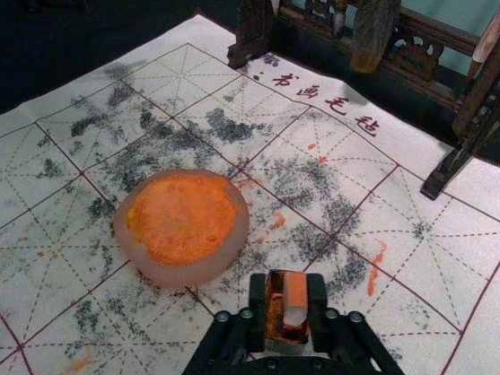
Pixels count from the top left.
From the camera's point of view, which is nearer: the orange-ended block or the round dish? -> The orange-ended block and the round dish differ in depth, and the closer of them is the orange-ended block.
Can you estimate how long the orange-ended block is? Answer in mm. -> The overall length of the orange-ended block works out to 23 mm.
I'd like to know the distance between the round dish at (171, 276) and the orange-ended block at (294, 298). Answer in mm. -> Taking depth into account, the round dish at (171, 276) and the orange-ended block at (294, 298) are 119 mm apart.
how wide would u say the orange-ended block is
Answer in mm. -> The orange-ended block measures 10 mm across.
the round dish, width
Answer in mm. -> Side to side, the width of the round dish is about 90 mm.
